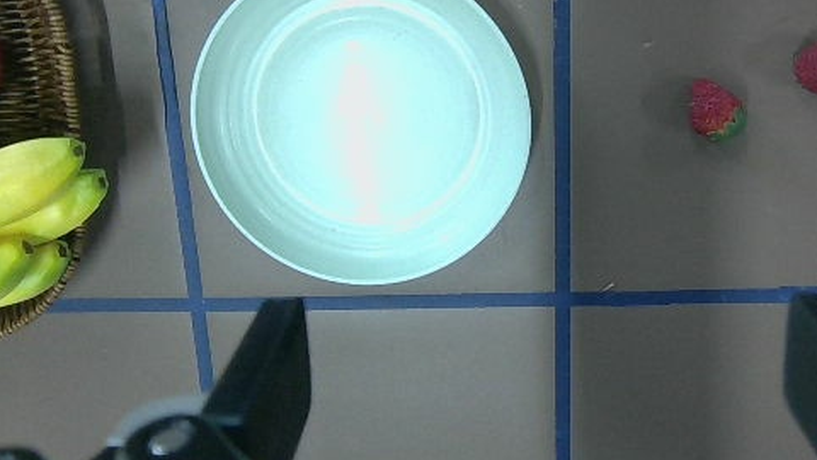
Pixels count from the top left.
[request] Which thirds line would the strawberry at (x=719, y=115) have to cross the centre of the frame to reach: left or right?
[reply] Left.
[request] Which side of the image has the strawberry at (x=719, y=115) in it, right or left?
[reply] Right.
